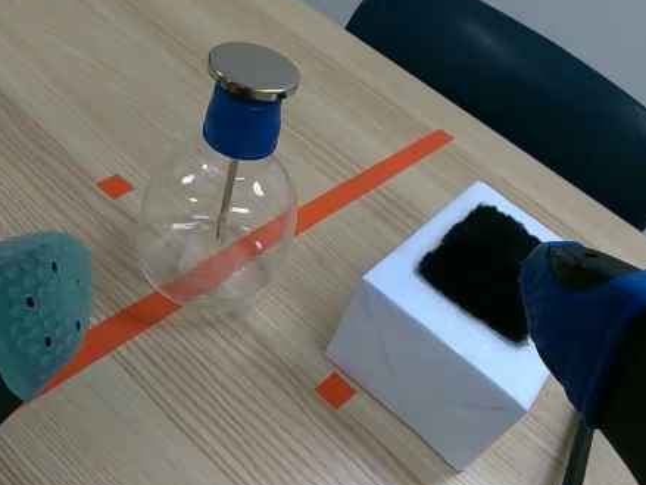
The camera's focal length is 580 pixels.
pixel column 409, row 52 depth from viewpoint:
70 cm
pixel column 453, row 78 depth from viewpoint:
69 cm
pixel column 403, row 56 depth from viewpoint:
70 cm
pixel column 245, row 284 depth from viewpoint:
35 cm
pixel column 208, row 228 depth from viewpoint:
32 cm
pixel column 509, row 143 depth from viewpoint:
63 cm
